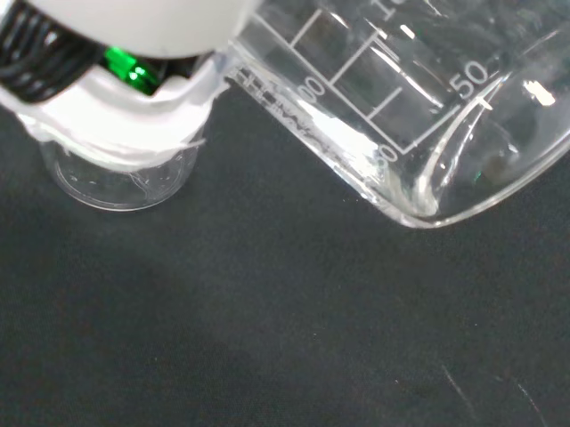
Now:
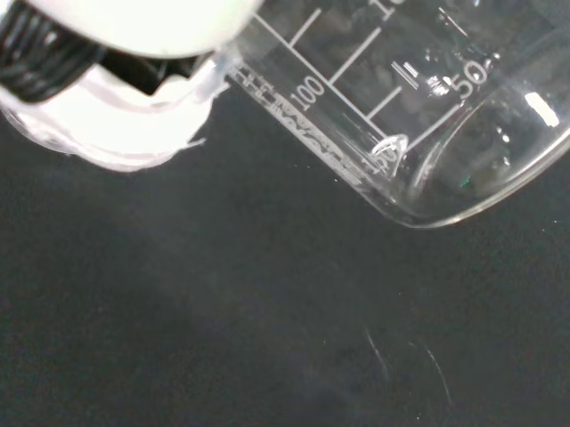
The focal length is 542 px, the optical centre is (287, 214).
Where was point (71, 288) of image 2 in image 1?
[126, 339]
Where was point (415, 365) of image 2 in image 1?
[505, 402]
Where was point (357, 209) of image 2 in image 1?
[415, 238]
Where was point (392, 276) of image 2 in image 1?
[464, 305]
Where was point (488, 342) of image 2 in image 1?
out of view
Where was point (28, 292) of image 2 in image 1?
[85, 346]
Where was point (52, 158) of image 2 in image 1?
[103, 216]
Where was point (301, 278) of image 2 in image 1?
[362, 314]
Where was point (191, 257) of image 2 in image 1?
[244, 300]
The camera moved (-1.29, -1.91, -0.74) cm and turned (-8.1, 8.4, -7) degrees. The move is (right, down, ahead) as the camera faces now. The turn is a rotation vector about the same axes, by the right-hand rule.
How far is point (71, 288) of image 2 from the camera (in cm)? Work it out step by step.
Match in image 1: (126, 339)
Lens distortion: small
Corrected for the turn = (126, 339) rotated by (8.1, -8.4, 7) degrees = (29, 239)
Parallax in y = 239 − 288 = -49 px
Pixels from centre = 239 − 214 = 25 px
Depth = (focal length × move down − pixels from centre × move ahead) / parallax = (542 × (-1.91) − 25 × (-0.74)) / (-49) = (-1035.22 − (-18.5)) / (-49) = -1016.72 / (-49) = 20.7 cm
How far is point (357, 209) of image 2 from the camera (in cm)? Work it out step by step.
Match in image 1: (415, 238)
Lens distortion: small
Corrected for the turn = (415, 238) rotated by (8.1, -8.4, 7) degrees = (334, 172)
Parallax in y = 172 − 209 = -37 px
Pixels from centre = 172 − 214 = -42 px
Depth = (focal length × move down − pixels from centre × move ahead) / parallax = (542 × (-1.91) − (-42) × (-0.74)) / (-37) = (-1035.22 − 31.08) / (-37) = -1066.3 / (-37) = 28.8 cm
